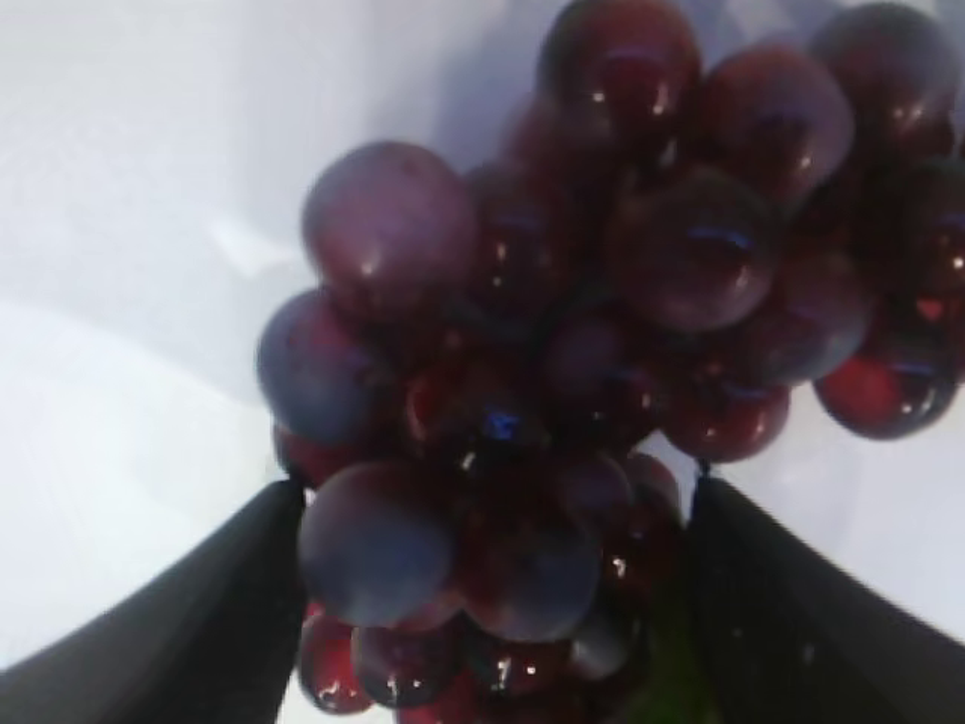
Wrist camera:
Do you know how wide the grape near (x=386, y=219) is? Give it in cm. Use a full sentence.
For the grape near (x=386, y=219), the width is 1.6 cm.
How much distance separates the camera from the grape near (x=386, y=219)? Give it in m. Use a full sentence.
From the viewpoint of this photo, the grape near (x=386, y=219) is 0.068 m away.
